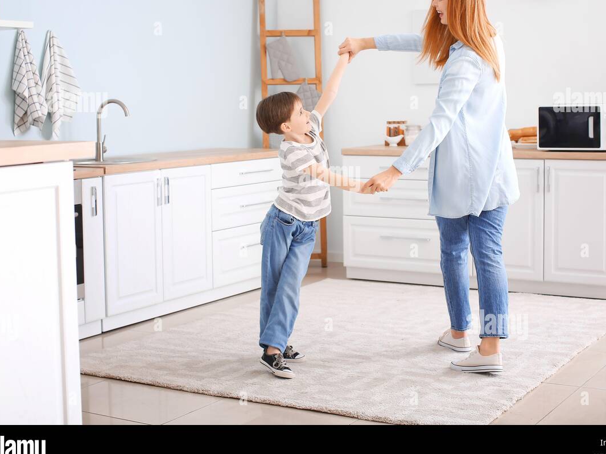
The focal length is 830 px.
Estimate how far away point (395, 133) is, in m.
4.92
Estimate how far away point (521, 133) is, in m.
4.56
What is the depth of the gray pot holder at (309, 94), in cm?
528.9
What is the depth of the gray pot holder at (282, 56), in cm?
532.8
